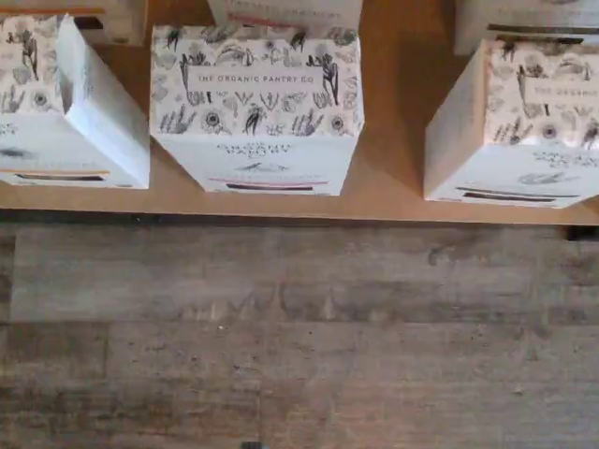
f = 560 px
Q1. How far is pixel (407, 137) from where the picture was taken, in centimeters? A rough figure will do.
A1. Depth: 51 centimeters.

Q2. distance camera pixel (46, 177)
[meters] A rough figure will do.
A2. Somewhere near 0.46 meters.

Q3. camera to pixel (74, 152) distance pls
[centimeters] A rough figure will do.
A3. The depth is 39 centimeters.

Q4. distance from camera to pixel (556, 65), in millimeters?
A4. 319 millimeters or so.

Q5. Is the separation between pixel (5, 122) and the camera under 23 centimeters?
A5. No

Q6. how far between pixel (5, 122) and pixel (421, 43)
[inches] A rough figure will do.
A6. About 14 inches.

